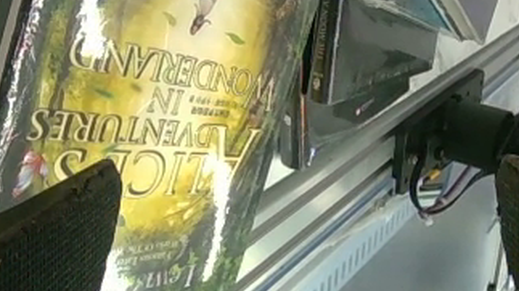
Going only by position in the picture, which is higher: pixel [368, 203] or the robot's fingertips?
The robot's fingertips.
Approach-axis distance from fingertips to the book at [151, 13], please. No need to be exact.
~3 in.
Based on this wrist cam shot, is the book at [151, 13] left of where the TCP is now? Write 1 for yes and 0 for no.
1
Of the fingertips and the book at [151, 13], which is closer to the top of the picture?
The book at [151, 13].
